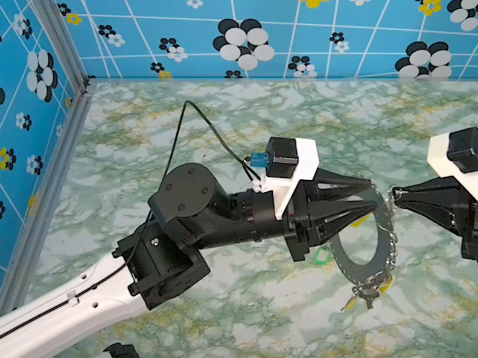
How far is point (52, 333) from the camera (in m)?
0.428
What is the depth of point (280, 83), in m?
1.222
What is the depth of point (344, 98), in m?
1.187
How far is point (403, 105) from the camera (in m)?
1.171
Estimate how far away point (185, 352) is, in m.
0.800
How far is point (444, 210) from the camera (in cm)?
45.6
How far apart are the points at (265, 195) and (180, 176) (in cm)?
9.2
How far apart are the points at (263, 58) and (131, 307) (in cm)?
84.9
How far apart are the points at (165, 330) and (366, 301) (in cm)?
44.5
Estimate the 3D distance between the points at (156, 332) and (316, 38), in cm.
76.9
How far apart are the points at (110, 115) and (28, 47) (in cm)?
25.3
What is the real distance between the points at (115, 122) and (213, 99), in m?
0.257
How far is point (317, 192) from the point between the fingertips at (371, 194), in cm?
6.5
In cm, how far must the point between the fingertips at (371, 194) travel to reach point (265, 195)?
11.9
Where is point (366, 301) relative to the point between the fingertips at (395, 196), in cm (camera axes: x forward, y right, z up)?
4.4, -2.3, -13.7
